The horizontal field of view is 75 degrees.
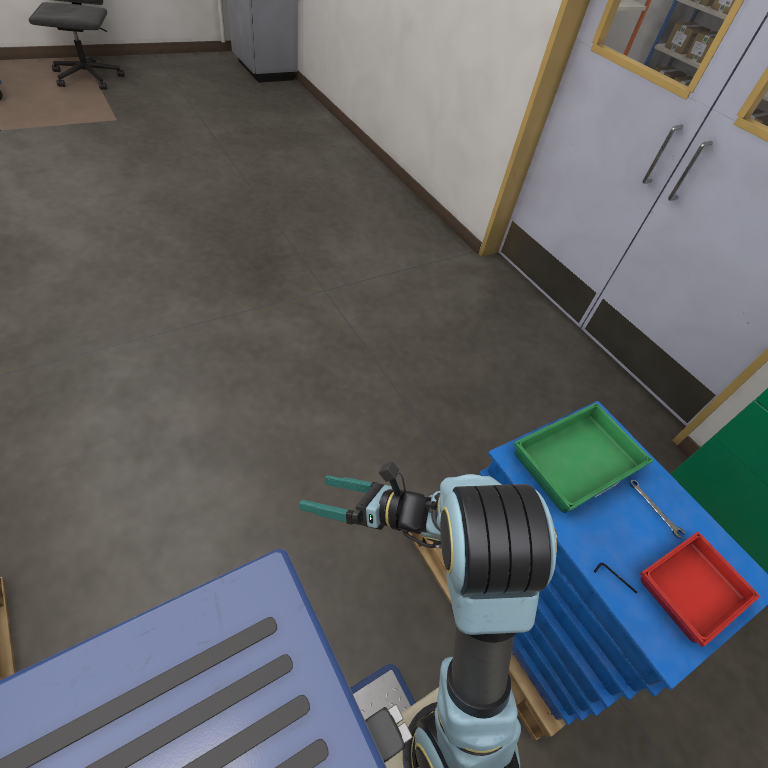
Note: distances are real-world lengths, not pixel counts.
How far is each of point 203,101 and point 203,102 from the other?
0.065 feet

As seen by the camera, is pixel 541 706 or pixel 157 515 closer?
pixel 541 706

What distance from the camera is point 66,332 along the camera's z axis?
2391 mm

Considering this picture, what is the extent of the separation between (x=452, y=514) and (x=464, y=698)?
25.7cm

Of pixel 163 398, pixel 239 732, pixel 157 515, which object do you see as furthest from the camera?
pixel 163 398

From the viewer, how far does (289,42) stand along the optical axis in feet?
14.560

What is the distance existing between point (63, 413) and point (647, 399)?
9.143 ft

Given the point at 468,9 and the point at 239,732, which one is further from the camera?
the point at 468,9

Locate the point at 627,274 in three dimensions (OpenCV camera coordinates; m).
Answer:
(1.236, -0.556, 2.530)

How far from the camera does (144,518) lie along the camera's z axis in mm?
1868

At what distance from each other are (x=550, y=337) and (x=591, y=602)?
189.5cm

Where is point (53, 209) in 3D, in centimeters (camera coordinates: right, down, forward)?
(-197.7, -104.4, 298.2)

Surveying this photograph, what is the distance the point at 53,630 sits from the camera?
1.599m

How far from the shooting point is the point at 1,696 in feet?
1.036

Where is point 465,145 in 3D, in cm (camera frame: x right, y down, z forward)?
(50.0, -146.4, 305.8)

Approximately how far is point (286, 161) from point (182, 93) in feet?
4.458

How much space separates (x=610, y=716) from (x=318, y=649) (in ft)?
5.817

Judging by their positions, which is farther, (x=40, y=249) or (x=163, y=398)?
(x=40, y=249)

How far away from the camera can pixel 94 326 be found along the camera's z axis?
7.999 feet

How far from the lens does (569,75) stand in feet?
8.076

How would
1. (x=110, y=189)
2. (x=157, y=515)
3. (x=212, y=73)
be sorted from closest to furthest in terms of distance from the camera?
(x=157, y=515)
(x=110, y=189)
(x=212, y=73)

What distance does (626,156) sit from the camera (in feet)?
7.683

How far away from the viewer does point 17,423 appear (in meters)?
2.050
